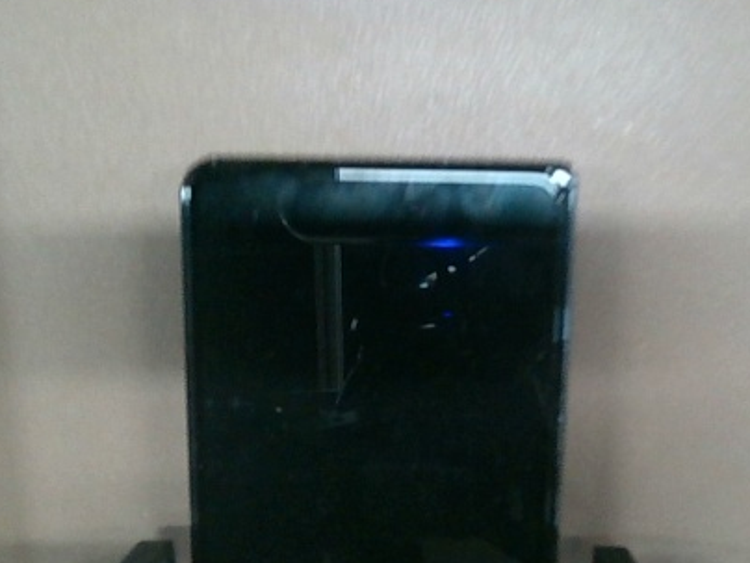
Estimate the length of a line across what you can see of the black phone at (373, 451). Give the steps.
Physical size ≈ 6.9 cm
Opposite edges: (190, 451), (559, 451)
Size in pixels = 559 - 190 = 369 px
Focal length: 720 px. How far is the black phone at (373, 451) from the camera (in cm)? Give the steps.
Distance from the camera = focal length × physical size / size in pixels = 720 × 6.9 / 369 = 13.5 cm
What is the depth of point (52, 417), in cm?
14.8
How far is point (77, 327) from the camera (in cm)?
14.4
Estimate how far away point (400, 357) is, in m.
0.13
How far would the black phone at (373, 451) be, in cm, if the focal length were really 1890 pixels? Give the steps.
Distance from the camera = focal length × physical size / size in pixels = 1890 × 6.9 / 369 = 35.3 cm
